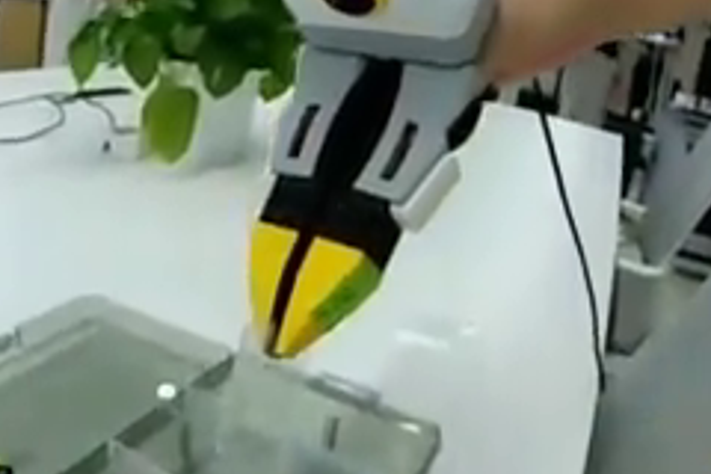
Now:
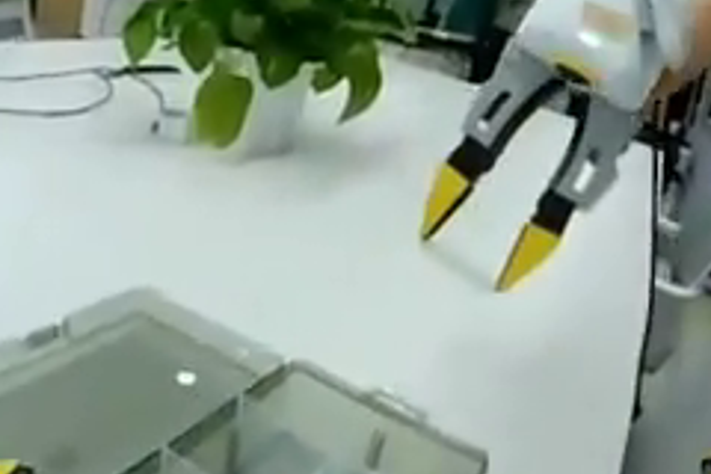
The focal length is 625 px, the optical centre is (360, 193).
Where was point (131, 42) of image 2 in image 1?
[78, 65]
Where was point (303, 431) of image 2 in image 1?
[256, 419]
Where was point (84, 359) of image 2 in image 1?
[36, 366]
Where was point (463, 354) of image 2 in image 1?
[420, 340]
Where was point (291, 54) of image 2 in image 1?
[235, 63]
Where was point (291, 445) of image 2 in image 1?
[247, 435]
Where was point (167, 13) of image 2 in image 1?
[110, 32]
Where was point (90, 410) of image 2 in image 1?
[42, 412]
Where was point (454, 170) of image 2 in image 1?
moved
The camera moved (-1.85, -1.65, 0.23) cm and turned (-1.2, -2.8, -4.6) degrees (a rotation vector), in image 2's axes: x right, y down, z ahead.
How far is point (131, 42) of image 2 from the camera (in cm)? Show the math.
In image 1: (78, 65)
Lens distortion: too large to triangulate
Estimated depth ≈ 66.4 cm
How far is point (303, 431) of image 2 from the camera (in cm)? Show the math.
In image 1: (256, 419)
Lens distortion: too large to triangulate
Estimated depth ≈ 31.9 cm
